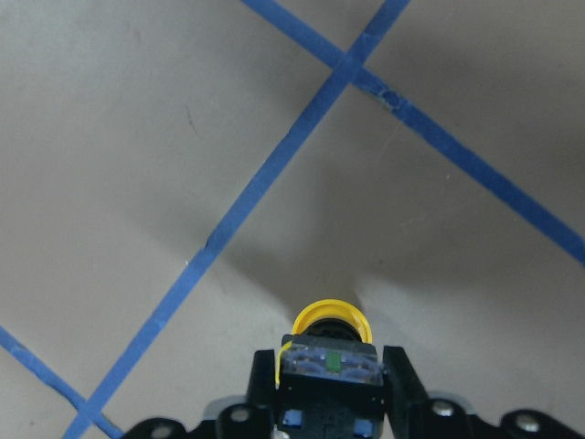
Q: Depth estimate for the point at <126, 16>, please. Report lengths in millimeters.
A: approx. 220 millimeters
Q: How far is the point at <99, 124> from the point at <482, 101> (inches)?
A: approx. 7.7 inches
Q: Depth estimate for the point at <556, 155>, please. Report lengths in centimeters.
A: approx. 19.9 centimeters
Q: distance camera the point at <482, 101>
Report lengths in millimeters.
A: approx. 201 millimeters
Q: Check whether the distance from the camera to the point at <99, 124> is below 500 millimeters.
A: yes
